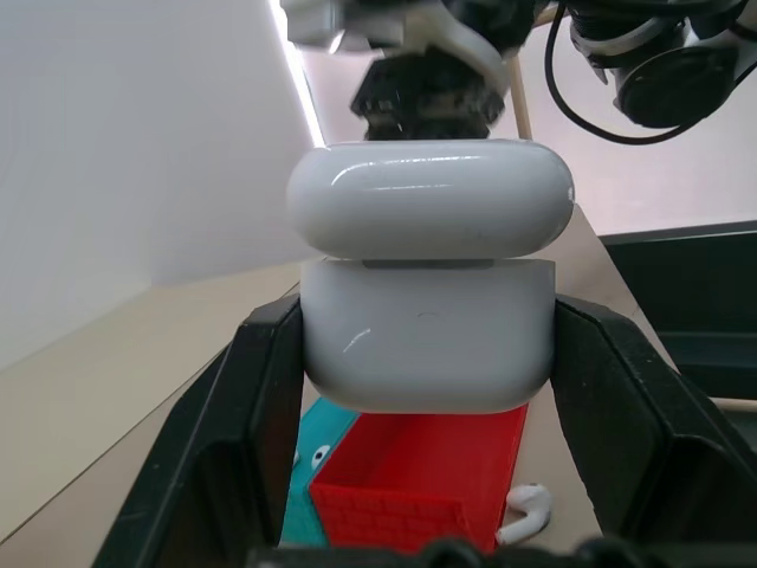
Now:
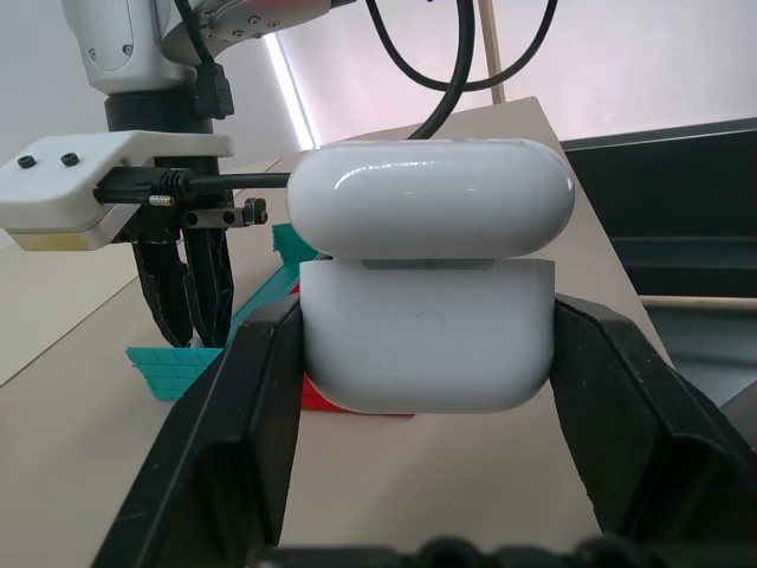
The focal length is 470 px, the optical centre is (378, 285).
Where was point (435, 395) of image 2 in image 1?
moved
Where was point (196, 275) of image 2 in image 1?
hidden
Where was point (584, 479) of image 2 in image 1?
on the gripper
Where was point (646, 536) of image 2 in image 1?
on the gripper
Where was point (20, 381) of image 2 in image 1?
[69, 491]
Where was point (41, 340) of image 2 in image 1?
[91, 444]
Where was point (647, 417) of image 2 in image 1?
on the gripper
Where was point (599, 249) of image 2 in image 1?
hidden
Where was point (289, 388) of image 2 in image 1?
on the gripper
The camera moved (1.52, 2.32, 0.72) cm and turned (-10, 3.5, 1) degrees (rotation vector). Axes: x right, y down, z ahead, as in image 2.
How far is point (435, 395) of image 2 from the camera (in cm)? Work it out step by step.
Same point in image 1: it moved, so can't triangulate
Estimated depth ≈ 8.5 cm
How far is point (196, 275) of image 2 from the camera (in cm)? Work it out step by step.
Same point in image 1: hidden, so can't triangulate
Estimated depth ≈ 23.1 cm
